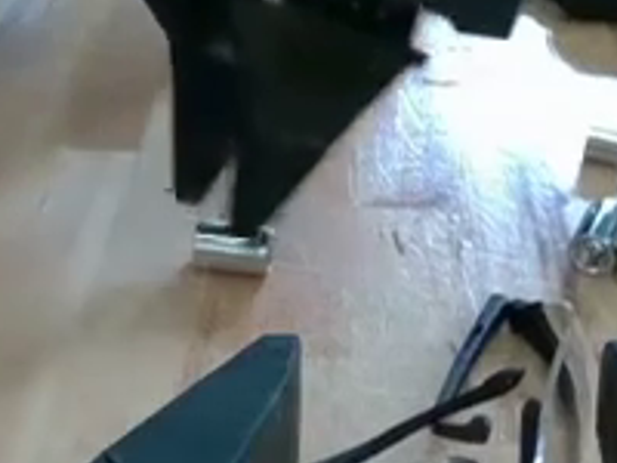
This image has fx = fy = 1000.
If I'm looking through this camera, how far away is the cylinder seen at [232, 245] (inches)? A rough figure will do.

Depth: 14 inches.

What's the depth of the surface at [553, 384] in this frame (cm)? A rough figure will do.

31 centimeters from the camera.

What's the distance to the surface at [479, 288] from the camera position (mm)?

Around 348 millimeters.

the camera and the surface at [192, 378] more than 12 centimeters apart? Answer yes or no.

Yes

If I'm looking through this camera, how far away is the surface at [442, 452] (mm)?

It's 289 millimeters away.

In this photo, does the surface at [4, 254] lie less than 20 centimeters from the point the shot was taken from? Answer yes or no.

No

